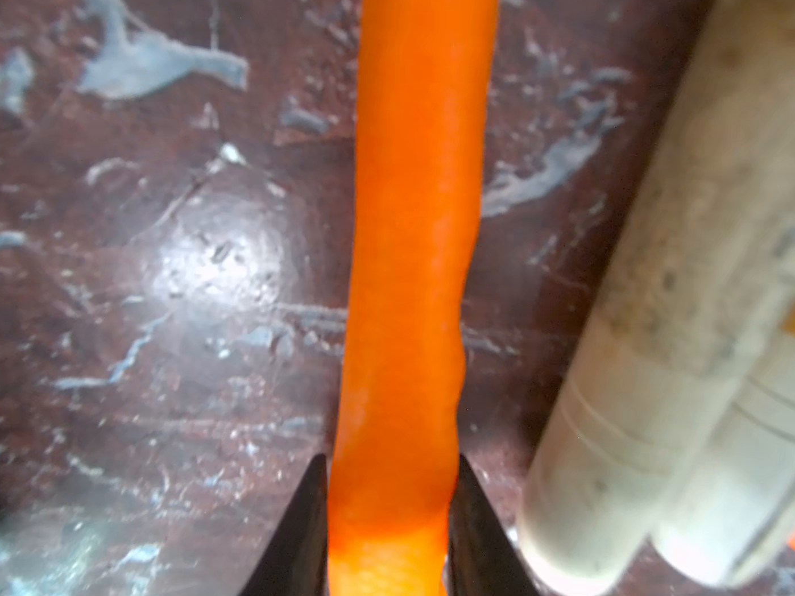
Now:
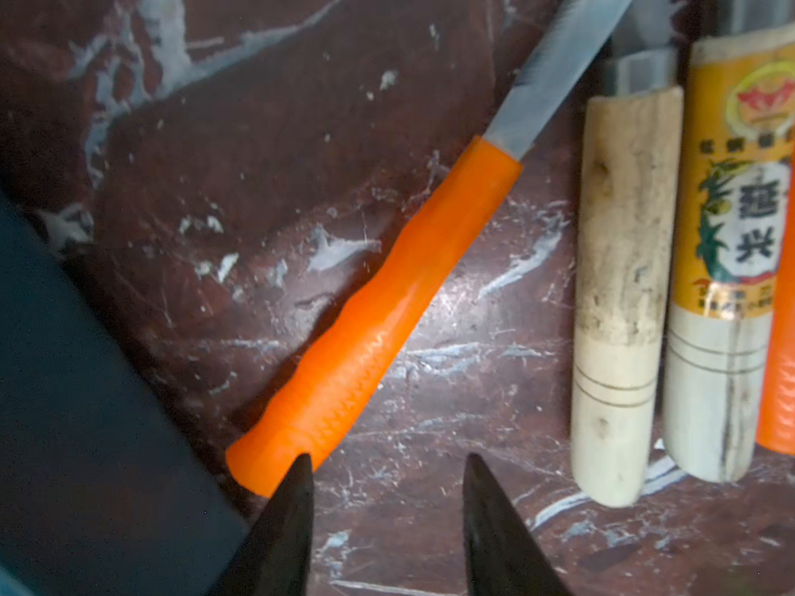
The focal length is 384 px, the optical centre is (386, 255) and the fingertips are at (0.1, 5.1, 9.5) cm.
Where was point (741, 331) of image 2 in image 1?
out of view
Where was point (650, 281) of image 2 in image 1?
out of view
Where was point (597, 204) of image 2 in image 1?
[754, 62]
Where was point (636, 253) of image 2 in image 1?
out of view
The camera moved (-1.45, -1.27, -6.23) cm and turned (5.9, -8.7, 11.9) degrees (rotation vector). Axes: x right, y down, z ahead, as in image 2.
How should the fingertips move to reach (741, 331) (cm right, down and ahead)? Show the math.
Match in image 1: out of view, so can't triangulate
Depth ≈ 10.6 cm
Right of the camera = (x - centre x) * depth / focal length = (741 - 386) * 10.6 / 384 = 9.8 cm
Down from the camera = (y - centre y) * depth / focal length = (331 - 255) * 10.6 / 384 = 2.1 cm
Offset = (right, down, depth) - fingertips = (9.8, 2.1, 10.6) - (0.1, 5.1, 9.5) = (9.7, -3.0, 1.1) cm
Would the fingertips close on that exact spot? no
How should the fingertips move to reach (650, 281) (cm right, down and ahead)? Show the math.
Match in image 1: out of view, so can't triangulate
Depth ≈ 10.3 cm
Right of the camera = (x - centre x) * depth / focal length = (650 - 386) * 10.3 / 384 = 7.1 cm
Down from the camera = (y - centre y) * depth / focal length = (281 - 255) * 10.3 / 384 = 0.7 cm
Offset = (right, down, depth) - fingertips = (7.1, 0.7, 10.3) - (0.1, 5.1, 9.5) = (7.0, -4.4, 0.8) cm
Would the fingertips close on that exact spot? no
